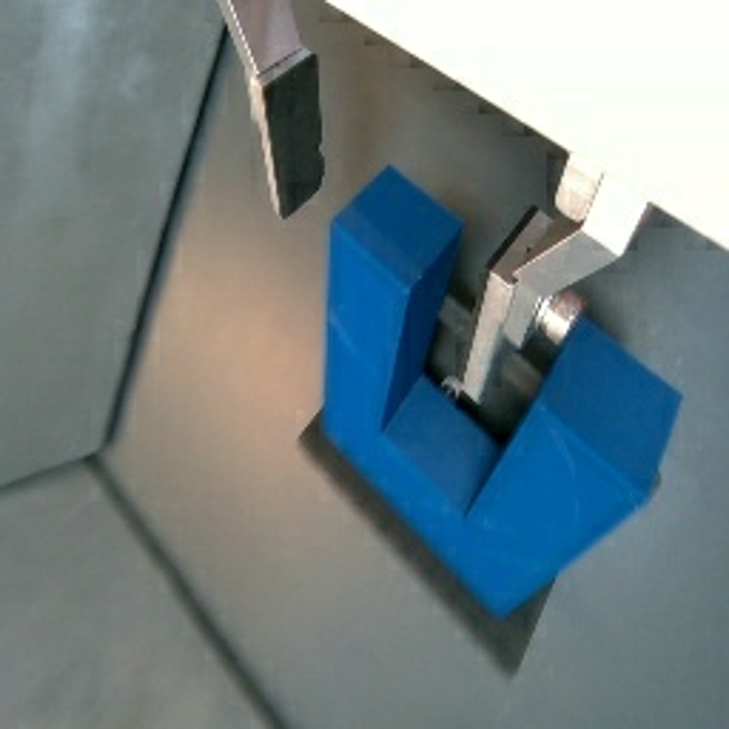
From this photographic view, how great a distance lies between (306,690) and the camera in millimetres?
273

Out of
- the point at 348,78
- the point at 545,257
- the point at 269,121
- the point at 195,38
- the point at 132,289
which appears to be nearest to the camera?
the point at 545,257

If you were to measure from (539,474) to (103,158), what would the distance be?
267 mm

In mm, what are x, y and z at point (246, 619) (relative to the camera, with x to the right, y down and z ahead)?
(-72, 125, 289)

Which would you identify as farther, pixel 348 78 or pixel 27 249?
pixel 27 249

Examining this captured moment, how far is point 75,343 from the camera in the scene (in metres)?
0.294

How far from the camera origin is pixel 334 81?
0.759ft

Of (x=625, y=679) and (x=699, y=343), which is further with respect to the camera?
(x=625, y=679)

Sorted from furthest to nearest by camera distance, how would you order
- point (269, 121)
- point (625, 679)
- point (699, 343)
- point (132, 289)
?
point (132, 289) > point (625, 679) > point (699, 343) > point (269, 121)

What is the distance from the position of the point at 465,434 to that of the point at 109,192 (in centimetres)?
23.4

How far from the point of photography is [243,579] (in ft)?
0.942

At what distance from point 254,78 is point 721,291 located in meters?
0.181

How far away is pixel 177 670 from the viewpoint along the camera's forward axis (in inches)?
11.29

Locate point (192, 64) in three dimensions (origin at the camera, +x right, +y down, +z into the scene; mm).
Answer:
(-94, -129, 253)

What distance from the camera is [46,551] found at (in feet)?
1.019

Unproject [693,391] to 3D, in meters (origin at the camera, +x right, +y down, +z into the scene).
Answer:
(0.135, 0.008, 0.176)

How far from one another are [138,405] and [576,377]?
293mm

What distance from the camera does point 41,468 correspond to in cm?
32.0

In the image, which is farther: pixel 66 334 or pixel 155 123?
pixel 66 334

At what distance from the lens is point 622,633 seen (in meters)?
0.194

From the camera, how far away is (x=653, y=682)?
7.50 inches

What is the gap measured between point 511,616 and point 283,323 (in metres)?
0.162

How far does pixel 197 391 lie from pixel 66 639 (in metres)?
0.150
